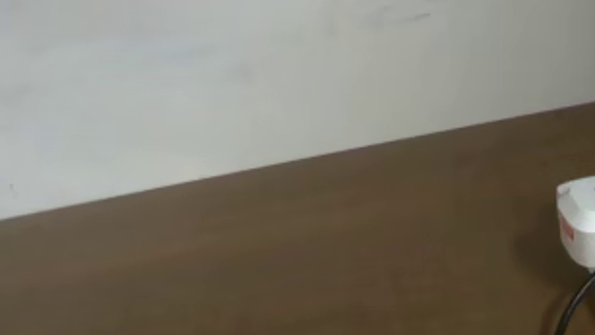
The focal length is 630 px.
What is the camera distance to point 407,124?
0.622 metres

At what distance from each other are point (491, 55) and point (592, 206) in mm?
286

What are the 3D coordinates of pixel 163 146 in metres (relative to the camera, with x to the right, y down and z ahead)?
(-0.132, -0.020, 0.643)

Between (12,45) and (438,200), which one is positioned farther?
(12,45)

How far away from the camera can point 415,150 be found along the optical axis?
23.59 inches

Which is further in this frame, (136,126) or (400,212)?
(136,126)

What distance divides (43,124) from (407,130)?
358 mm

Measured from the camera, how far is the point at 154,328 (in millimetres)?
436

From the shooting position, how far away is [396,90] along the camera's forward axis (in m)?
0.609

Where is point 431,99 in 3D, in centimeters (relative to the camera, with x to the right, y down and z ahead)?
(13.1, -6.5, 61.1)

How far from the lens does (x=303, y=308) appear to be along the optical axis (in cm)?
41.3

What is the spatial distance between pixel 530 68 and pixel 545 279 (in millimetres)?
278

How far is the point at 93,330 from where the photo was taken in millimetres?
452

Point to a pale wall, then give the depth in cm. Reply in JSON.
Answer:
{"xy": [219, 10], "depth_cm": 58.8}

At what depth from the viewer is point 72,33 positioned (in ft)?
1.983

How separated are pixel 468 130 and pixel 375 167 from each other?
0.341 ft

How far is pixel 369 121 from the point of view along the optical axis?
622 millimetres

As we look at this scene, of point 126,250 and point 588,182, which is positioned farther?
point 126,250
